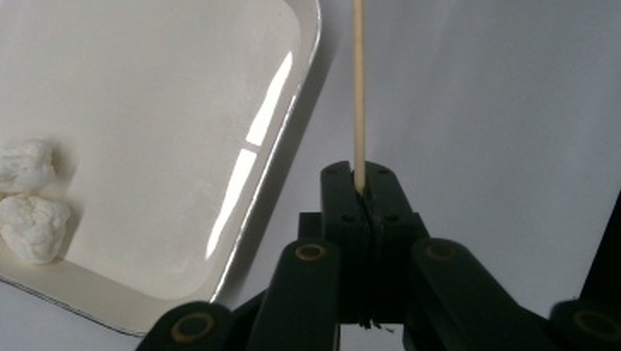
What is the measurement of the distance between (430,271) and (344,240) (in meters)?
0.020

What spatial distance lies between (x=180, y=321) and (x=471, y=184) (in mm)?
123

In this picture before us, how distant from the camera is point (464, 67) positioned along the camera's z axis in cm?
14.8

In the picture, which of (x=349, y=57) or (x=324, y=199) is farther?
(x=349, y=57)

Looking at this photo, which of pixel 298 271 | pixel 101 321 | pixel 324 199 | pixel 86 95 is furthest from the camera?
pixel 86 95

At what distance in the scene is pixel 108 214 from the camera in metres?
0.155

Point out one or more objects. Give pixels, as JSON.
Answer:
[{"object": "thin wooden stick", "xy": [356, 69]}]

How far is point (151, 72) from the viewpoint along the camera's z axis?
15.5cm

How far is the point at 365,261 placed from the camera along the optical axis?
0.081 metres

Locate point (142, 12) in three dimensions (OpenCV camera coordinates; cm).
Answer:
(-7.1, -6.9, 15.6)

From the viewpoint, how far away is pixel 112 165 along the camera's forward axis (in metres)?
0.156

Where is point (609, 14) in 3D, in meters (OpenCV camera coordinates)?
(0.119, -0.064, 0.143)

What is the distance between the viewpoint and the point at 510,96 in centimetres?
14.6

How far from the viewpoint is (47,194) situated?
6.17 inches

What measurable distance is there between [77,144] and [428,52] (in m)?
0.150

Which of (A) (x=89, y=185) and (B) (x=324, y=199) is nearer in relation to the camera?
(B) (x=324, y=199)

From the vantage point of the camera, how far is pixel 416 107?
5.86 inches

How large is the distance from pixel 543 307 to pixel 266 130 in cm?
13.0
